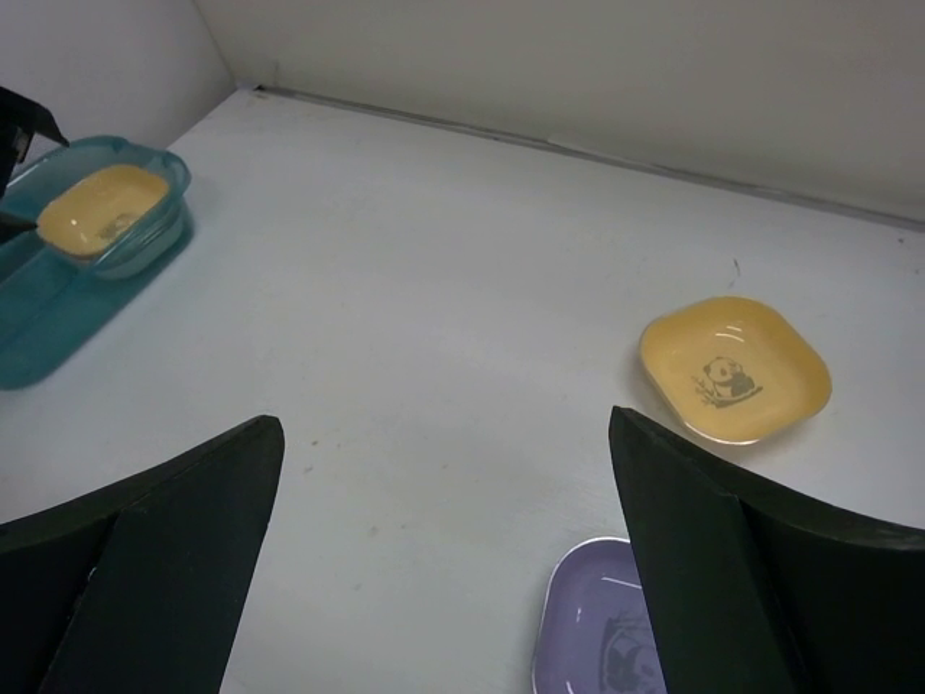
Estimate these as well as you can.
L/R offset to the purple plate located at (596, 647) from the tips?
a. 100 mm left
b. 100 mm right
b
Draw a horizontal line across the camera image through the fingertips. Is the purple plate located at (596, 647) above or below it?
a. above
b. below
b
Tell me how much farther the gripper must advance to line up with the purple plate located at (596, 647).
18 mm.
